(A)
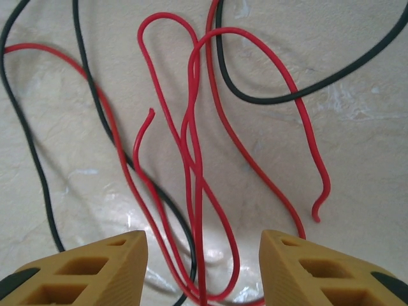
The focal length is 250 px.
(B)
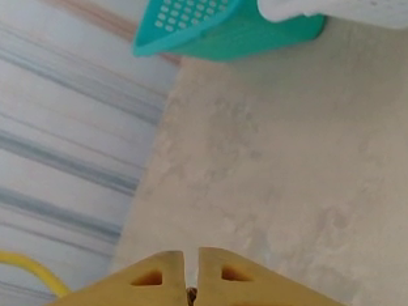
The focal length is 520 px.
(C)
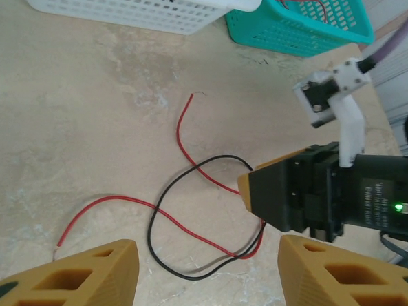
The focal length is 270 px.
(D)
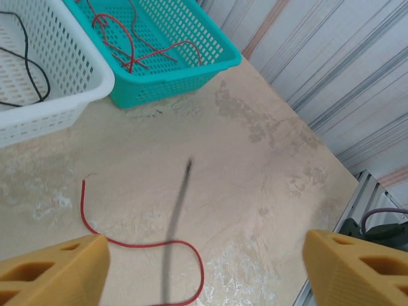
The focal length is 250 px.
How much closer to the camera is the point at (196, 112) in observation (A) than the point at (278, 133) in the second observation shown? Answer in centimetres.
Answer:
33.8
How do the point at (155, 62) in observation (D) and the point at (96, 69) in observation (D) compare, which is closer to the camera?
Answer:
point at (96, 69) in observation (D)
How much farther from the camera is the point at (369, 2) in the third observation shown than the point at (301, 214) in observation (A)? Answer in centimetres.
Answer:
55.7
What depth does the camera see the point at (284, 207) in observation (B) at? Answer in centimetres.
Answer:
43.6
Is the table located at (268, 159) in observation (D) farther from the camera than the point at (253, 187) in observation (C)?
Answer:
yes
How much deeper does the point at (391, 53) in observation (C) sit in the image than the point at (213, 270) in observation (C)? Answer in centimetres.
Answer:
37.5
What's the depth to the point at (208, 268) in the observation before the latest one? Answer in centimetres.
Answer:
28.7
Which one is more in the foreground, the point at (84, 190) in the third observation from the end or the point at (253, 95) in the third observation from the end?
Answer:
point at (253, 95) in the third observation from the end
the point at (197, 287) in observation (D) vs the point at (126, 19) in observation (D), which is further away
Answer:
point at (126, 19) in observation (D)
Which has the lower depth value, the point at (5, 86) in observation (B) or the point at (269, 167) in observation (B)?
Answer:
point at (269, 167) in observation (B)
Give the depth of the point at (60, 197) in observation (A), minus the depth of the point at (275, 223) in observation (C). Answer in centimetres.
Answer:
-6.3
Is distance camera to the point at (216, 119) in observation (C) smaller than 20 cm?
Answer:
no
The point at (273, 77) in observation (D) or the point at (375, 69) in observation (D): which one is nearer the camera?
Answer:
point at (375, 69) in observation (D)
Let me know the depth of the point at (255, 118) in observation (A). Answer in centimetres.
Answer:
13.7
